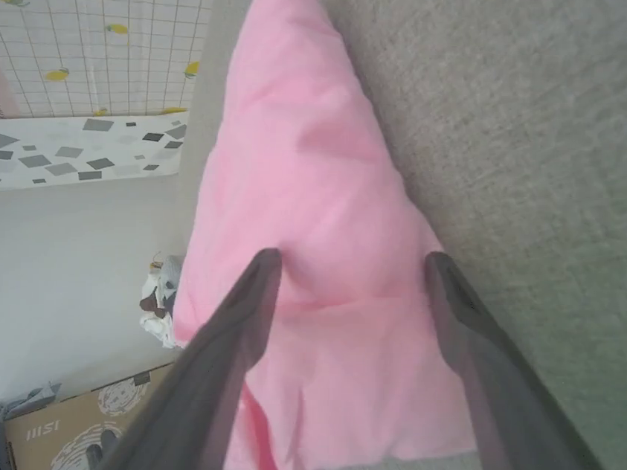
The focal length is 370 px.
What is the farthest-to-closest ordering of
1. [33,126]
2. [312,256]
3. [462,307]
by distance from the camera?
[33,126]
[312,256]
[462,307]

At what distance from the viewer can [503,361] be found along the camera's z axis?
6.8cm

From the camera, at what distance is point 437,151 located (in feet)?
0.341

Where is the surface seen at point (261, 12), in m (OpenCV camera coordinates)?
(-0.018, -0.077, 0.126)

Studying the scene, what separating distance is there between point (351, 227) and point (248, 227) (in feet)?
0.128

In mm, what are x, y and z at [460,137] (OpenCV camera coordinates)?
(40, -26, 97)

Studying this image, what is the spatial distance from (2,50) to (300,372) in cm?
108.8

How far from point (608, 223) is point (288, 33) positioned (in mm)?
102

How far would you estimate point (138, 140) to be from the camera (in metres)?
1.370

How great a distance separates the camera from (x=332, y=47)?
0.380 feet

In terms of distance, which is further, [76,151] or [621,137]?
[76,151]

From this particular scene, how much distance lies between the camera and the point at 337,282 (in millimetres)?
104

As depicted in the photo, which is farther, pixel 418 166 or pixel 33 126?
pixel 33 126

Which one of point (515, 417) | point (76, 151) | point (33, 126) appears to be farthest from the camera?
point (76, 151)

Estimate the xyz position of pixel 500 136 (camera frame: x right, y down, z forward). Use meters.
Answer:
(0.046, -0.024, 0.087)

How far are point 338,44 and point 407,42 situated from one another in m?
0.024

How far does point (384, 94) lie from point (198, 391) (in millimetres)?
100

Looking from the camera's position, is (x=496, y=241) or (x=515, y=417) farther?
(x=496, y=241)

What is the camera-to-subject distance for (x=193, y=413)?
2.51 inches

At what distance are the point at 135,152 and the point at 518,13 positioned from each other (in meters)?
1.575

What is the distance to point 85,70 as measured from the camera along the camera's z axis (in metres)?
0.957

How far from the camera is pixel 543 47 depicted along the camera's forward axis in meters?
0.074

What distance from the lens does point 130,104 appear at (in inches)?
45.52
